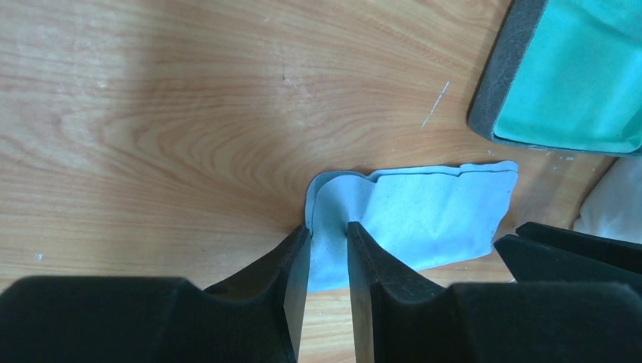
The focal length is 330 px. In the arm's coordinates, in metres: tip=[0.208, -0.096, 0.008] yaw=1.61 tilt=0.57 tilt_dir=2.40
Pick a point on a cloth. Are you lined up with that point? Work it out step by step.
Cloth: at (432, 212)
Spot straight below the gripper: (323, 223)
Gap right in the picture ~ 0.065 m
Gap up in the picture ~ -0.011 m (measured in the arm's xy plane; from this camera angle, the point appears above the landing spot)
Picture right, in the arm's axes = (cos(yaw), sin(yaw)) = (cos(1.61), sin(1.61)) = (-0.039, 0.999)
Picture up, in the arm's axes = (-sin(yaw), cos(yaw)) = (-0.999, -0.039)
Move = gap right * picture right + gap up * picture up = 0.065 * (-0.039, 0.999) + (-0.011) * (-0.999, -0.039) = (0.008, 0.065) m
Goal = tip + move = (0.208, -0.096) + (0.008, 0.065) = (0.216, -0.031) m
Length of the move = sqrt(0.008**2 + 0.065**2) = 0.065 m
Lined up (within 0.02 m)? 0.065 >= 0.02, so no
